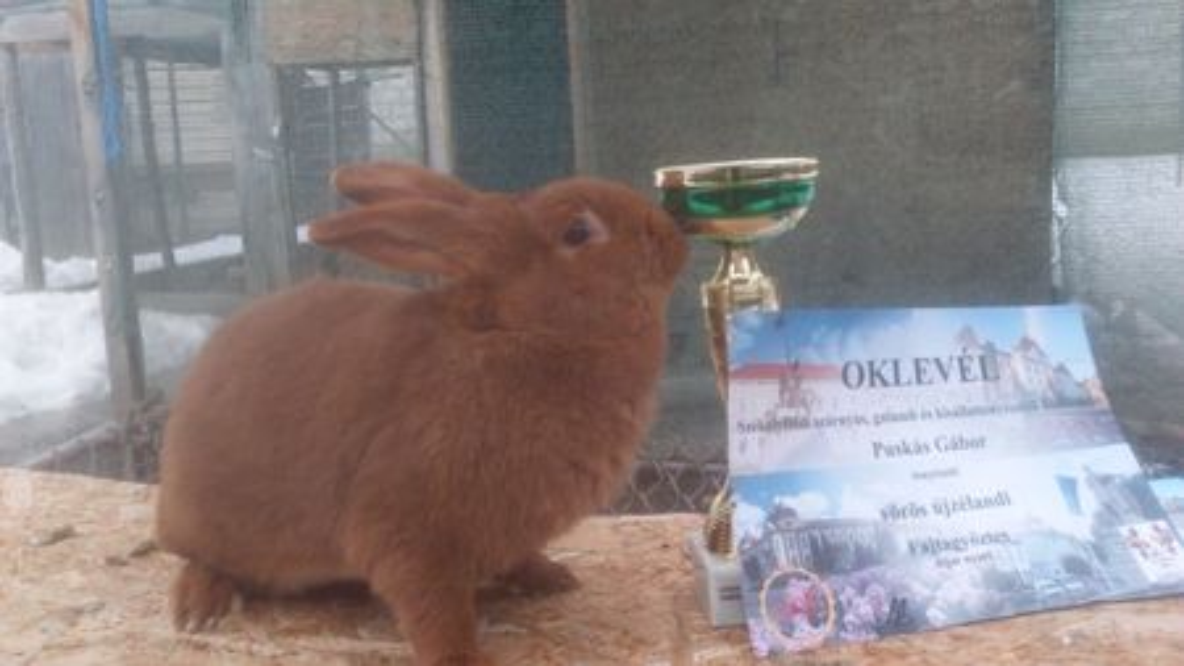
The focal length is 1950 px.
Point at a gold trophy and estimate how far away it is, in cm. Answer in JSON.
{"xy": [735, 280], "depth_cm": 136.6}
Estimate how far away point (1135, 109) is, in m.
1.91
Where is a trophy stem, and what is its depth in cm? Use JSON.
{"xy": [716, 311], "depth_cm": 136.7}
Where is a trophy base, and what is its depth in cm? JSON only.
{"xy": [716, 583], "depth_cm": 133.5}
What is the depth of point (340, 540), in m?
1.27
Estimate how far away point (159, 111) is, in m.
2.02
